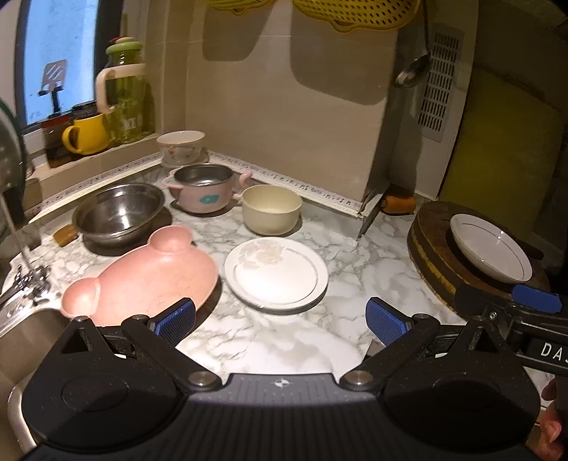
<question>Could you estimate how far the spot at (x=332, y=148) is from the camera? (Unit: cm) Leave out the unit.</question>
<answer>45.5</answer>
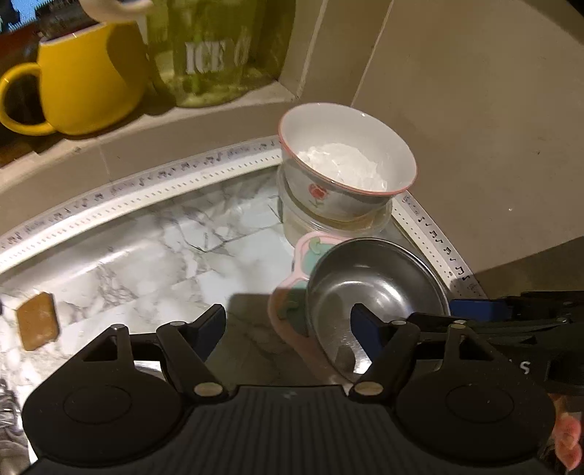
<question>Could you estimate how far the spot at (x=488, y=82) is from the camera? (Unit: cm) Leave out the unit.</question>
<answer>14.1</answer>
